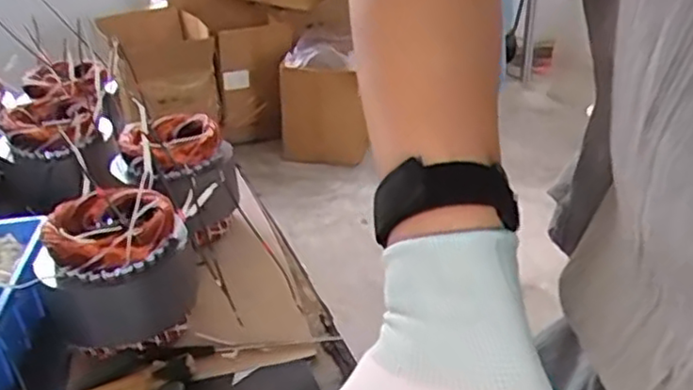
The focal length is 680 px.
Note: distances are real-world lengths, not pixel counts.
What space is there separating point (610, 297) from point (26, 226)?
28.98 inches

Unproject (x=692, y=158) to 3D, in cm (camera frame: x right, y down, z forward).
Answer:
(9.4, -1.0, 18.4)

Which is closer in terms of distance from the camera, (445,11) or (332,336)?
(445,11)

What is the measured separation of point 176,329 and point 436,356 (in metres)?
0.499

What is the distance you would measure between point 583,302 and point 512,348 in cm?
3.6

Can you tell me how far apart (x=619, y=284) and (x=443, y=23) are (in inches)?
6.64

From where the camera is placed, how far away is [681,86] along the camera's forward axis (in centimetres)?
18.7

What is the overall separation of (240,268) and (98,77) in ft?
1.522

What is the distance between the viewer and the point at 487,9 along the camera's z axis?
1.180ft

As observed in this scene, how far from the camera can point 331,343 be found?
0.703 meters

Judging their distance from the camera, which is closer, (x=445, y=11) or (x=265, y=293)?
(x=445, y=11)

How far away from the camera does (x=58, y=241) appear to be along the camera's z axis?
65.1 centimetres

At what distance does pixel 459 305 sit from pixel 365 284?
6.320 ft

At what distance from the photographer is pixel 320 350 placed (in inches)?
27.41

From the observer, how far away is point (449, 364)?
27.5cm

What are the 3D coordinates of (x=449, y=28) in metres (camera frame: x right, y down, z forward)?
(0.054, -0.087, 0.356)

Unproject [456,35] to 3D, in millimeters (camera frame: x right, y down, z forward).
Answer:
(58, -84, 357)

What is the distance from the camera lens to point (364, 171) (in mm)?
2885

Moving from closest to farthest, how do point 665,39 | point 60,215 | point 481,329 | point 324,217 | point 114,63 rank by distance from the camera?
point 665,39
point 481,329
point 60,215
point 114,63
point 324,217

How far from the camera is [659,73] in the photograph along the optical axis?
0.198 metres

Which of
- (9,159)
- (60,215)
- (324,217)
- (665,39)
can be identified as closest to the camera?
(665,39)

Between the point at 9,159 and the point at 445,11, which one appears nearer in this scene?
the point at 445,11

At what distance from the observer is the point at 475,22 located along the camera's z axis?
0.358 metres
